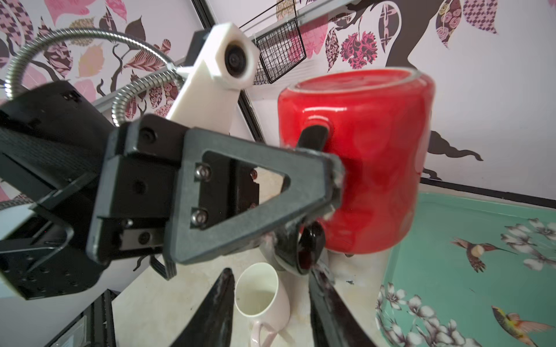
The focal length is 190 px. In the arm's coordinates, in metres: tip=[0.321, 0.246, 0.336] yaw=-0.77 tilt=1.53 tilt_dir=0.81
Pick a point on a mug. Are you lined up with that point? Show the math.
Mug: at (255, 281)
Going straight down, the gripper lands at: (267, 275)
Gap right in the picture ≈ -0.113 m
Gap up in the picture ≈ 0.158 m (as if seen from straight overhead; perspective puts the point's pixel below the landing spot)
Picture right, in the arm's axes = (cos(yaw), sin(yaw)) = (cos(-0.77), sin(-0.77)) = (0.718, -0.696)
Picture up, in the arm's axes = (-sin(yaw), cos(yaw)) = (0.696, 0.718)
Move = gap right * picture right + gap up * picture up = -0.113 * (0.718, -0.696) + 0.158 * (0.696, 0.718) = (0.029, 0.192) m
New position = tip + move = (0.321, 0.246) + (0.029, 0.192) = (0.350, 0.438) m
Distance to move = sqrt(0.029^2 + 0.192^2) = 0.194 m
Lined up (within 0.02 m)? 0.194 >= 0.02, so no
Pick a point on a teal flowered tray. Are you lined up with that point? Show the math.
Teal flowered tray: at (470, 294)
Going straight down, the gripper lands at: (267, 275)
Gap right in the picture ≈ 0.212 m
Gap up in the picture ≈ 0.106 m (as if seen from straight overhead; perspective puts the point's pixel below the landing spot)
Picture right, in the arm's axes = (cos(yaw), sin(yaw)) = (cos(-0.77), sin(-0.77)) = (0.718, -0.696)
Picture up, in the arm's axes = (-sin(yaw), cos(yaw)) = (0.696, 0.718)
Move = gap right * picture right + gap up * picture up = 0.212 * (0.718, -0.696) + 0.106 * (0.696, 0.718) = (0.226, -0.071) m
New position = tip + move = (0.321, 0.246) + (0.226, -0.071) = (0.547, 0.175) m
Distance to move = sqrt(0.226^2 + (-0.071)^2) = 0.237 m
Lined up (within 0.02 m)? 0.237 >= 0.02, so no
